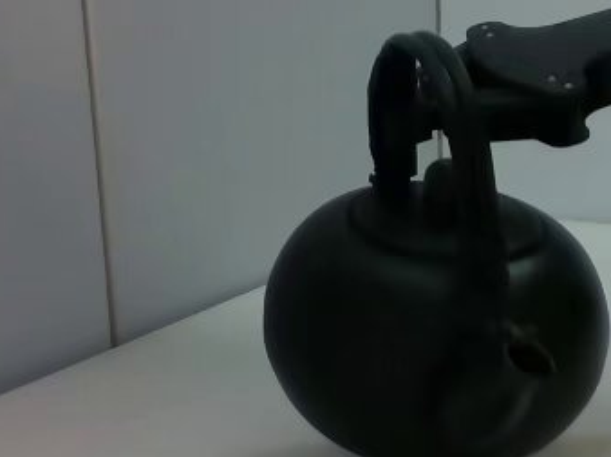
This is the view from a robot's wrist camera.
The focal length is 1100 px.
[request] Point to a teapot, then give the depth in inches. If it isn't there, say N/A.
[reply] (x=434, y=329), 13.8 inches
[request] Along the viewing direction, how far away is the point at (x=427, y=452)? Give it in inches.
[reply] 14.4
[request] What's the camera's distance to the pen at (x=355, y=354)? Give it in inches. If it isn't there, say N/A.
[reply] N/A
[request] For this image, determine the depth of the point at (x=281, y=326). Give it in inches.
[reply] 15.3
